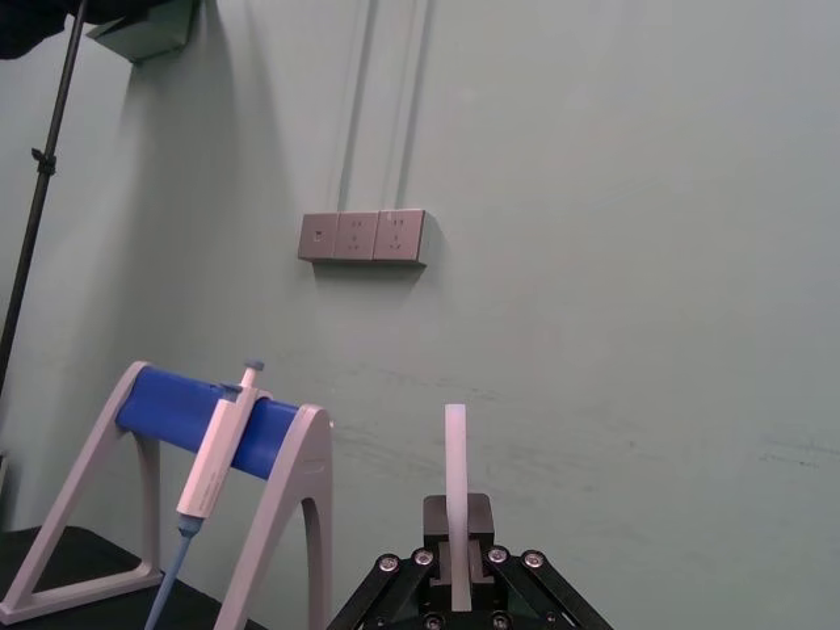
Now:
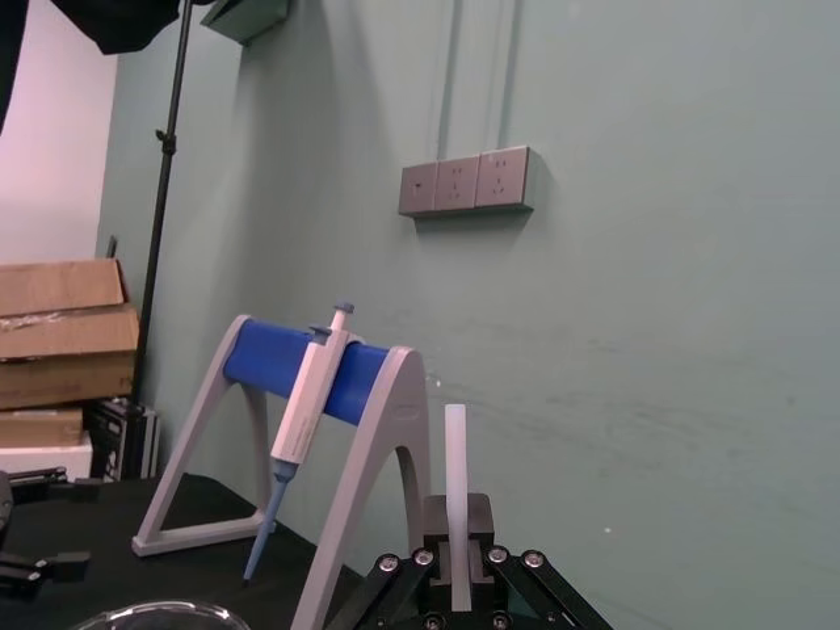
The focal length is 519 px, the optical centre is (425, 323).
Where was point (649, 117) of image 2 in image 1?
[527, 196]
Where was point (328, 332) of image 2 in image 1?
[239, 389]
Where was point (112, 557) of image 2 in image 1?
out of view
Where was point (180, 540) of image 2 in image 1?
[54, 602]
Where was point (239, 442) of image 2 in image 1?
[108, 484]
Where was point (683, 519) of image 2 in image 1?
[549, 547]
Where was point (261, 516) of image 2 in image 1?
[148, 569]
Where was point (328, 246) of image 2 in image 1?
[222, 281]
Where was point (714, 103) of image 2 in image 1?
[578, 192]
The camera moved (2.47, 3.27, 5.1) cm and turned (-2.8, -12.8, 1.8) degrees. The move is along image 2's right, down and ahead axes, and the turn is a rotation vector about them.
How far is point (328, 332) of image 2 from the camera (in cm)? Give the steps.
Same point in image 1: (239, 389)
Lens distortion: small
Corrected for the turn = (239, 389) rotated by (2.8, 12.8, -1.8) degrees = (364, 364)
Disparity in x = 364 - 328 = 36 px
Pixels from centre = 364 - 425 = -61 px
Depth = (focal length × move right - pixels from centre × move ahead) / disparity = (519 × 2.47 - (-61) × 5.1) / 36 = (1281.93 - (-311.1)) / 36 = 1593.03 / 36 = 44.3 cm
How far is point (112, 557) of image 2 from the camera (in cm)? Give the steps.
Same point in image 1: out of view, so can't triangulate
Depth by eye ≈ 55.1 cm
